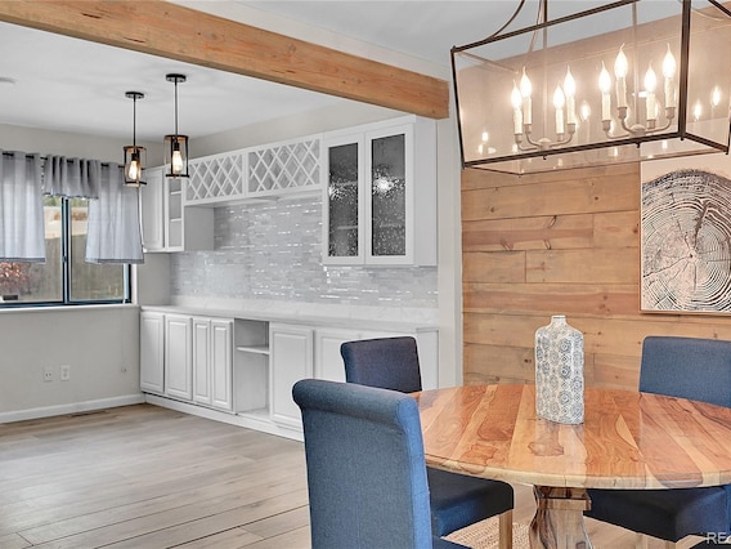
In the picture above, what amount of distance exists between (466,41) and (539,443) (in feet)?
8.82

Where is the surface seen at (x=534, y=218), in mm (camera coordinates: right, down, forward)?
(983, -325, 4096)

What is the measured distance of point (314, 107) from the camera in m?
5.41

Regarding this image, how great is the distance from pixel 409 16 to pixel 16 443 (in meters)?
4.09

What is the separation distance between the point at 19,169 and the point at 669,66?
5.45 m

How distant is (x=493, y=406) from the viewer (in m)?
2.41

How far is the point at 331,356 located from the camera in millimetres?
4771

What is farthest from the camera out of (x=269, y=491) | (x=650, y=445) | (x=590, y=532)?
(x=269, y=491)

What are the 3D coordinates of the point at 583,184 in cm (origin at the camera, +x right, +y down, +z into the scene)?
(119, -49, 386)

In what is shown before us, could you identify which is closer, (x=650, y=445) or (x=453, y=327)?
(x=650, y=445)

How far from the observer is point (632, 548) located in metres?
3.10

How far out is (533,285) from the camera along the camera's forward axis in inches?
161

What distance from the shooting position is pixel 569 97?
6.82ft

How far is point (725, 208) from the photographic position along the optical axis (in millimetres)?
3286

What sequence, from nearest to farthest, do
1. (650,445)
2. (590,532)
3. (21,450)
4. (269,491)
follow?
(650,445) → (590,532) → (269,491) → (21,450)

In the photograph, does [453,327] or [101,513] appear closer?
[101,513]

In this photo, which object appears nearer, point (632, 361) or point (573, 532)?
point (573, 532)

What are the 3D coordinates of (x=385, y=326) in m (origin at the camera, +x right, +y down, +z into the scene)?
(0.13, 0.34, 4.56)

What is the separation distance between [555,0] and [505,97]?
4.45 ft

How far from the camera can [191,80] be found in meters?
4.65

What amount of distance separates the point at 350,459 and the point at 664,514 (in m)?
1.15

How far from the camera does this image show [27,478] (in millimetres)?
4323

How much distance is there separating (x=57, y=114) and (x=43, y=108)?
0.17 meters
